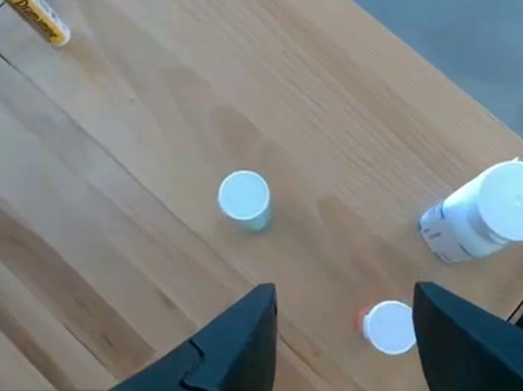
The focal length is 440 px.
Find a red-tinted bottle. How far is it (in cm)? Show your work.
Position in the image: (389, 327)
Endpoints: (383, 301), (390, 355)
Size in the image = √((390 − 383)² + (355 − 301)²) = 54 px
Physical size ≈ 2.7 cm
Depth = focal length × physical size / size in the image = 440 × 2.7 / 54 = 22.0 cm
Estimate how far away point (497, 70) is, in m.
1.33
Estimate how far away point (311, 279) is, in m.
0.28
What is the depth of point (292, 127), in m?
0.30
